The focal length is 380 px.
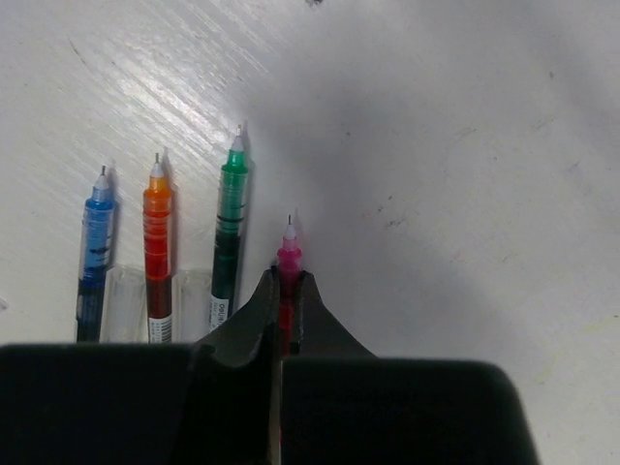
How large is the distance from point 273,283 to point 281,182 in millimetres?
36

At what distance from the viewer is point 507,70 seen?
0.12 meters

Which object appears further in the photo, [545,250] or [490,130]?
[545,250]

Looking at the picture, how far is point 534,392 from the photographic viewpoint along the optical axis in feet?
0.62

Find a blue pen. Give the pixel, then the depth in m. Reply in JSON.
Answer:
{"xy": [96, 237], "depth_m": 0.135}

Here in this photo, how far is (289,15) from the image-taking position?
11.2 centimetres

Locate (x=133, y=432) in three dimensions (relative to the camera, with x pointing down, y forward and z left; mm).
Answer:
(16, 30, 14)

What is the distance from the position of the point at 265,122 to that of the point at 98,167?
0.06 m

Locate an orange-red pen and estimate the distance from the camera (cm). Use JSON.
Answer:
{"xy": [157, 228], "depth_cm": 13.4}

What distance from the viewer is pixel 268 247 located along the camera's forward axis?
147 mm

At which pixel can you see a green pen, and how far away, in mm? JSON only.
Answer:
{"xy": [230, 222], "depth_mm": 134}

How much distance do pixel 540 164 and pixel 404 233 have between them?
54 mm

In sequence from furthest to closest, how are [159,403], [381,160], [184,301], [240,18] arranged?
[184,301] > [381,160] > [240,18] > [159,403]

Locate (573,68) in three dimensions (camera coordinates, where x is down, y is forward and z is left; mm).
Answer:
(-54, 121, -85)

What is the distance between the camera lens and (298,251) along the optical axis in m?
0.14

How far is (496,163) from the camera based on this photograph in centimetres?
13.4

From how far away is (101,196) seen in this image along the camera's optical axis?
131 mm

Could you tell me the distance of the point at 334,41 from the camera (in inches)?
4.55

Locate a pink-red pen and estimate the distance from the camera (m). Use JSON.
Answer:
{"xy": [289, 255], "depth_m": 0.143}

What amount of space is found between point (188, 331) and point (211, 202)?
5.9cm

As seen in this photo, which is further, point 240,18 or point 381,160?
point 381,160
